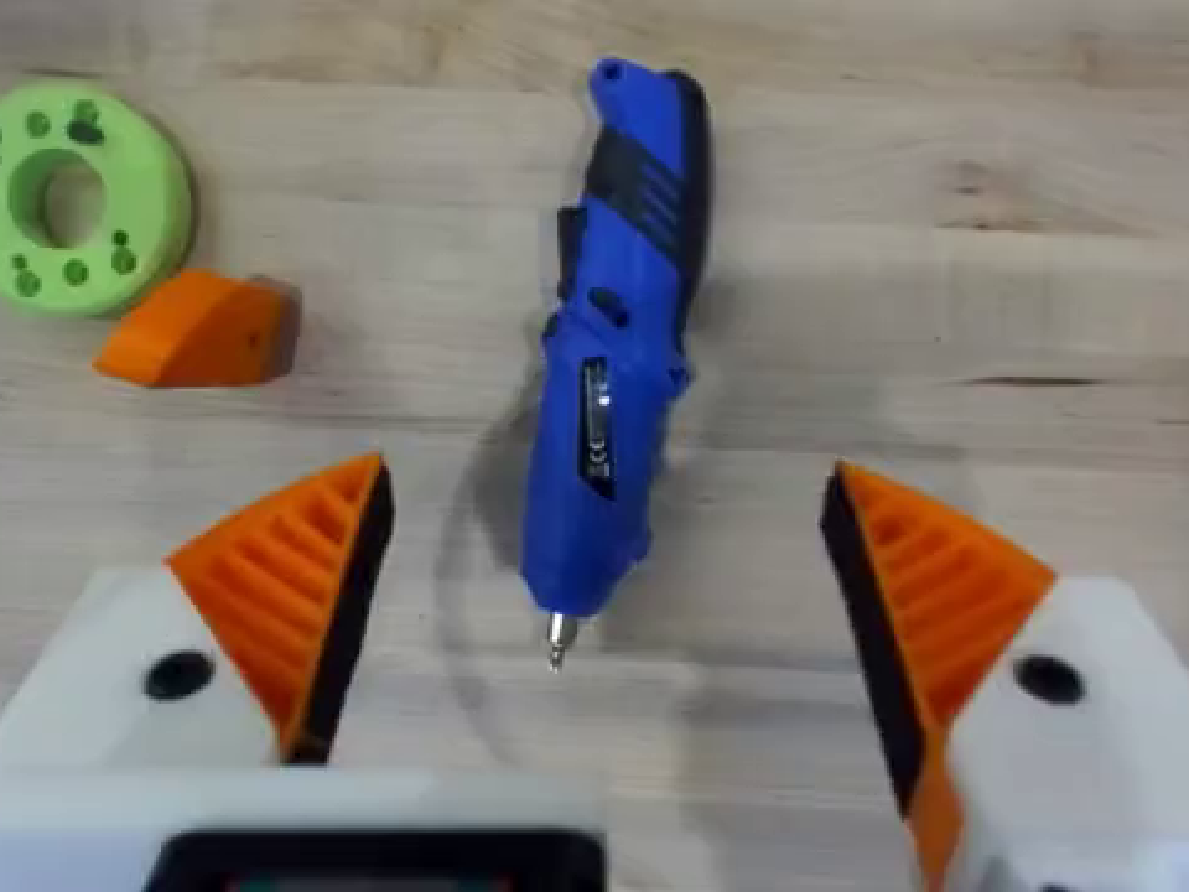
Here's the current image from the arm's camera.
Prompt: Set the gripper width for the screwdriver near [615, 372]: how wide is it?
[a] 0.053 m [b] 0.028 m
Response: a

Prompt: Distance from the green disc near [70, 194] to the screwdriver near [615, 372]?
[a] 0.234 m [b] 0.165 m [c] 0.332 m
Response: a

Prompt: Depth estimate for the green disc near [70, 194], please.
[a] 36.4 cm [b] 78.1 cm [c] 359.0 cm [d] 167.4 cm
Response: a

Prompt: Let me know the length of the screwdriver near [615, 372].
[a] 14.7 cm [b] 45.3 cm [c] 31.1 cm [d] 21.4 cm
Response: d

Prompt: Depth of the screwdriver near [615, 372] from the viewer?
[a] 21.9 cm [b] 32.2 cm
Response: b

